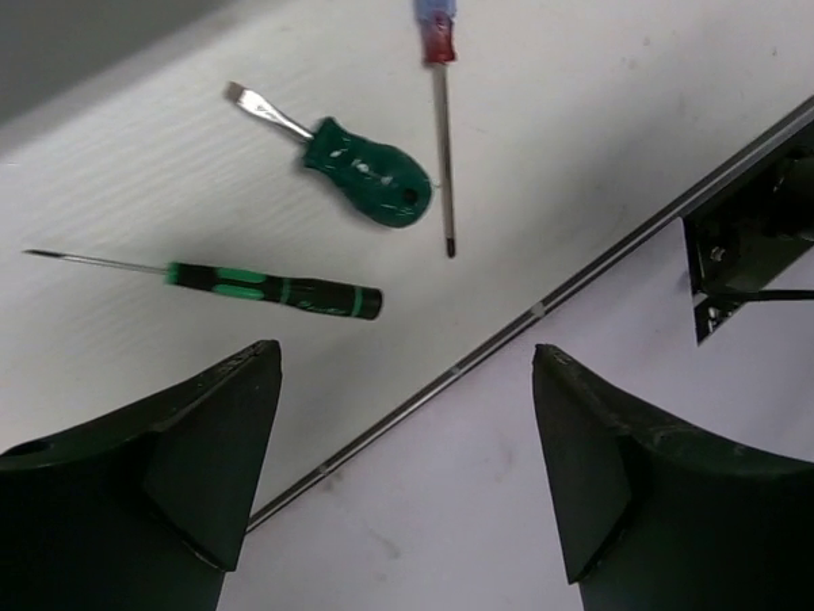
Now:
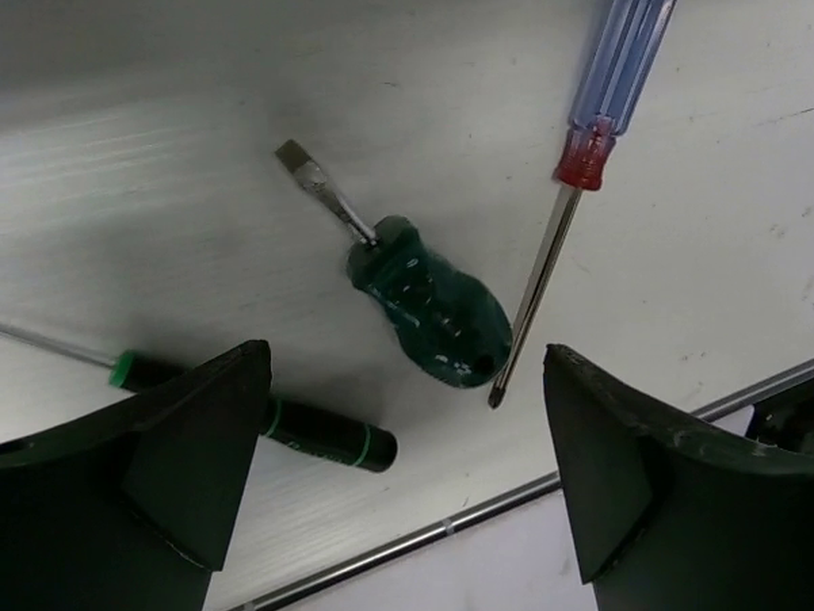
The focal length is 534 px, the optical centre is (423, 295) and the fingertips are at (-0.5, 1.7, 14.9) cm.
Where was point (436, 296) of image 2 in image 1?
[365, 162]
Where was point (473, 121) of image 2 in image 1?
[351, 40]
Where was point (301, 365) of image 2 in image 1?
[293, 248]
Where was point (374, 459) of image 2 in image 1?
[367, 309]
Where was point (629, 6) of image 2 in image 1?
out of view
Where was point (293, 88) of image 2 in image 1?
[222, 49]
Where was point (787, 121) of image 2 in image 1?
out of view
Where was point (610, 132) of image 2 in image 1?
[447, 16]
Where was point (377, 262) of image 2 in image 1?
[317, 151]
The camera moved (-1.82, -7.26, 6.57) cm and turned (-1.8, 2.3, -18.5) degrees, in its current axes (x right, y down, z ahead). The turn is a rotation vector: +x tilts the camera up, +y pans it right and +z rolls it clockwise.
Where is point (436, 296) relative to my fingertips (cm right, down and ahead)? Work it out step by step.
In image 1: (365, 162)
Lens distortion: small
Corrected for the turn = (365, 162) rotated by (1.8, -2.3, 18.5) degrees = (392, 129)
Disparity in y = 129 - 296 = -167 px
Pixels from centre = 129 - 295 = -166 px
Depth = (focal length × move down - pixels from centre × move ahead) / disparity = (534 × (-7.26) - (-166) × 6.57) / (-167) = (-3876.84 - (-1090.62)) / (-167) = -2786.22 / (-167) = 16.7 cm
Right of the camera = (x - centre x) × depth / focal length = (436 - 423) × 16.7 / 534 = 0.4 cm
Down from the camera = (y - centre y) × depth / focal length = (296 - 295) × 16.7 / 534 = 0.0 cm
Offset = (right, down, depth) - fingertips = (0.4, 0.0, 16.7) - (-0.5, 1.7, 14.9) = (0.9, -1.7, 1.8) cm
Would the fingertips close on that exact spot? no
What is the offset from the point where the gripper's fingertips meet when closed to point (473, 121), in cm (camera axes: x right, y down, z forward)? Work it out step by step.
In image 1: (351, 40)
Lens distortion: small
Corrected for the turn = (351, 40) rotated by (1.8, -2.3, 18.5) degrees = (417, 5)
Disparity in y = 5 - 121 = -116 px
Pixels from centre = 5 - 295 = -290 px
Depth = (focal length × move down - pixels from centre × move ahead) / disparity = (534 × (-7.26) - (-290) × 6.57) / (-116) = (-3876.84 - (-1905.3)) / (-116) = -1971.54 / (-116) = 17.0 cm
Right of the camera = (x - centre x) × depth / focal length = (473 - 423) × 17.0 / 534 = 1.6 cm
Down from the camera = (y - centre y) × depth / focal length = (121 - 295) × 17.0 / 534 = -5.5 cm
Offset = (right, down, depth) - fingertips = (1.6, -5.5, 17.0) - (-0.5, 1.7, 14.9) = (2.1, -7.2, 2.1) cm
Would the fingertips close on that exact spot? no
